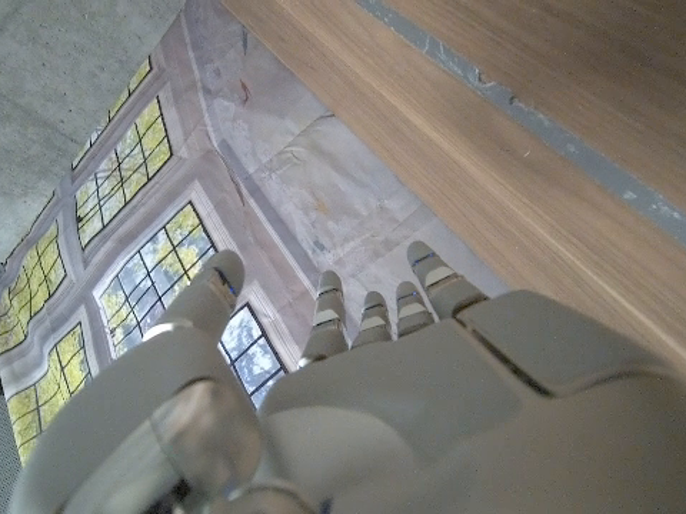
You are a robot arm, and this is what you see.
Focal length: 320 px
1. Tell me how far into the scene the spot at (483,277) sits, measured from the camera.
Approximately 446 millimeters.
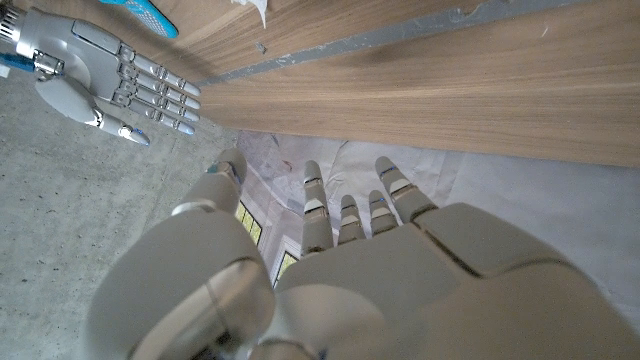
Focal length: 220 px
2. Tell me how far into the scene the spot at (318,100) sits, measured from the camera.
Approximately 394 millimeters.
